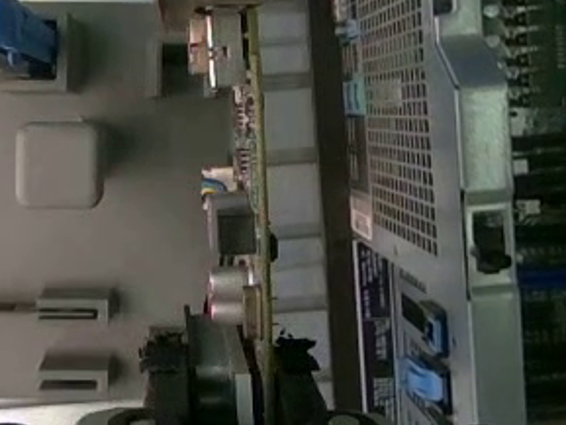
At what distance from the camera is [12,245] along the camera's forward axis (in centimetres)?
39.2

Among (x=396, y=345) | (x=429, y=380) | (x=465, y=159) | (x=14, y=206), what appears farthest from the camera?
(x=396, y=345)

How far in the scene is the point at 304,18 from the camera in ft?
1.32

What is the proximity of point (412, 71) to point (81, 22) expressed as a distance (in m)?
0.18

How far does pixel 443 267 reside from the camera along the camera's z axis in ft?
0.91

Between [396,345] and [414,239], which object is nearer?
[414,239]

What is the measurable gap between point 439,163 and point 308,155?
0.15 m

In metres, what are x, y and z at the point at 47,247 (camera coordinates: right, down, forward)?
(-0.123, 0.019, 0.395)

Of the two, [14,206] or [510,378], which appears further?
[14,206]

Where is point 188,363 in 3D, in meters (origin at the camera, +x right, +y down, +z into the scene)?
(-0.017, 0.027, 0.142)

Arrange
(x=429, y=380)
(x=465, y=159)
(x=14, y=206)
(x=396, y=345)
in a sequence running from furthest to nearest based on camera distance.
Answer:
(x=396, y=345) → (x=14, y=206) → (x=429, y=380) → (x=465, y=159)

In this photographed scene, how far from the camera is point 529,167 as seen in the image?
16.03 inches

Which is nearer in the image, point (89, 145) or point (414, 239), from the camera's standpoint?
point (89, 145)

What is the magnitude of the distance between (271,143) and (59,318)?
0.14 metres

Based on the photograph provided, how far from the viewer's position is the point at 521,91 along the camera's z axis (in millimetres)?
405

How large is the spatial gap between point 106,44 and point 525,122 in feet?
0.72

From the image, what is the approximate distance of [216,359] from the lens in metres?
0.14

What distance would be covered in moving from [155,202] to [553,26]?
0.22 m

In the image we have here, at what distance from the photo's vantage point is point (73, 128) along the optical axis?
0.837ft

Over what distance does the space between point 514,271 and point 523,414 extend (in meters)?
0.05

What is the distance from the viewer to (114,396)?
0.41 metres

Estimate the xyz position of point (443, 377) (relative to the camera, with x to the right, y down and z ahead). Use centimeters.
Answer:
(5.5, 5.7, 28.3)

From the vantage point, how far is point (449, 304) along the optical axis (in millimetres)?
273
